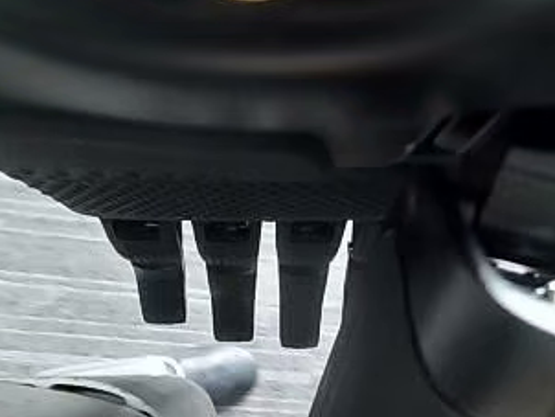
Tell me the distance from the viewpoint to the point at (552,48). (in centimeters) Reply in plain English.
About 5.2 centimetres from the camera.
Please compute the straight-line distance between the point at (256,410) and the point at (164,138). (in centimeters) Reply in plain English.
57.6 centimetres
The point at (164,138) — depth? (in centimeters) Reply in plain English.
I'd say 6.3 centimetres.
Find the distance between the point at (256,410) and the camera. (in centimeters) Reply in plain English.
About 59.0 centimetres from the camera.
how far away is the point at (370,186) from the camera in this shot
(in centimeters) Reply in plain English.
That's 7.4 centimetres.
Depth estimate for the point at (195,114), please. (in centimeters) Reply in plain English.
Maybe 6.0 centimetres.
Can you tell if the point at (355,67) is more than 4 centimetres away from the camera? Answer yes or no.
Yes.
